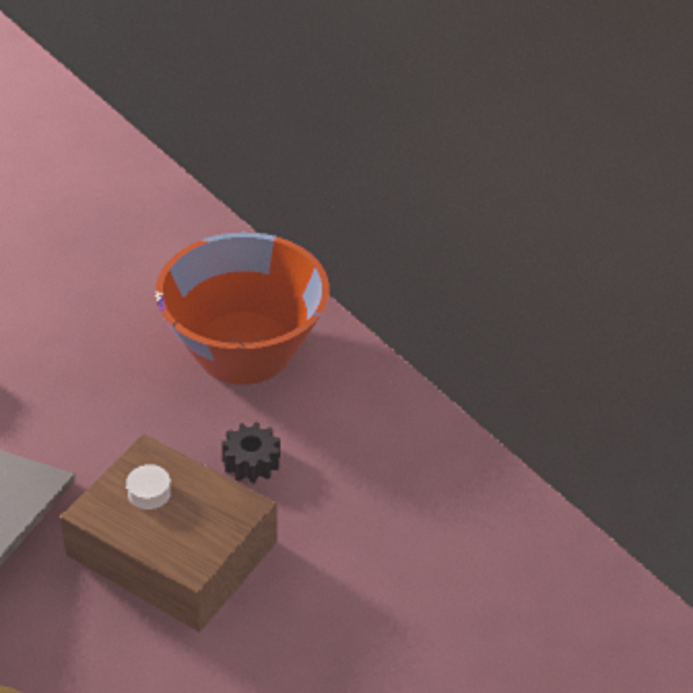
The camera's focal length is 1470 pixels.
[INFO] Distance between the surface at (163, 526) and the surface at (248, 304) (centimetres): 16.6 cm
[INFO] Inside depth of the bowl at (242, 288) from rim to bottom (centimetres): 3.7 cm
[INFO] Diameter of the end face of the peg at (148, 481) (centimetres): 1.9 cm
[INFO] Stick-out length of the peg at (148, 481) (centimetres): 0.8 cm
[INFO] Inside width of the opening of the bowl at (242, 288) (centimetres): 7.8 cm
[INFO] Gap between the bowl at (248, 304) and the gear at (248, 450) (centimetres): 2.9 cm
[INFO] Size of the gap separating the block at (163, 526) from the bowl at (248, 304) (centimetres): 5.3 cm
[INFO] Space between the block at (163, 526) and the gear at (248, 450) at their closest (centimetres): 1.9 cm
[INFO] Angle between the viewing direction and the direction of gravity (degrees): 46 degrees
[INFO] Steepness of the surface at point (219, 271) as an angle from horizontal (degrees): 67 degrees
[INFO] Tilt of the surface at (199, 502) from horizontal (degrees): 0 degrees
